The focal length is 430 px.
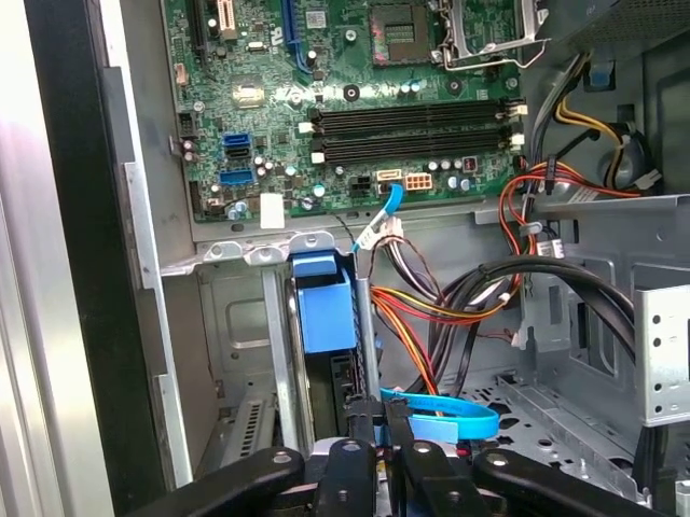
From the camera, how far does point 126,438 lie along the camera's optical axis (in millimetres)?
153

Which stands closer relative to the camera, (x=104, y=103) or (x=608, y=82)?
(x=104, y=103)

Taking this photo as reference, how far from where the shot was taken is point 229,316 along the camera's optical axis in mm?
331

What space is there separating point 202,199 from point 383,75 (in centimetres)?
16.0

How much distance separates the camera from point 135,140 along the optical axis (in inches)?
5.96

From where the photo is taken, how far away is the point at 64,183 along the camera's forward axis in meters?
0.143

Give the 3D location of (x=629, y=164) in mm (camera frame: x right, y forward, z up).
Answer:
(230, 341, 81)

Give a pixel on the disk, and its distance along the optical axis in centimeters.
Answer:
(326, 312), 17.4 centimeters

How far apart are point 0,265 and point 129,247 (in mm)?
240

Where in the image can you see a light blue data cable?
(442, 414)

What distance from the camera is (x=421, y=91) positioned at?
0.315 metres

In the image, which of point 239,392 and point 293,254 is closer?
point 293,254

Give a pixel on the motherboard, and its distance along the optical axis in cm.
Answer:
(345,97), 31.0 cm

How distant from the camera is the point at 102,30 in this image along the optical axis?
14.6 cm

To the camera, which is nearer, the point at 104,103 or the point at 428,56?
the point at 104,103

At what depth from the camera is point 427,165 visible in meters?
0.316

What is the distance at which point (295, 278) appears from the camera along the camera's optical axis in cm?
17.2

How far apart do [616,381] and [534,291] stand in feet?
0.239

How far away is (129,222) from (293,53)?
209mm

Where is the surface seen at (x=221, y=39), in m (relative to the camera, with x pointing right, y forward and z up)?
(-0.087, 0.297, 0.158)
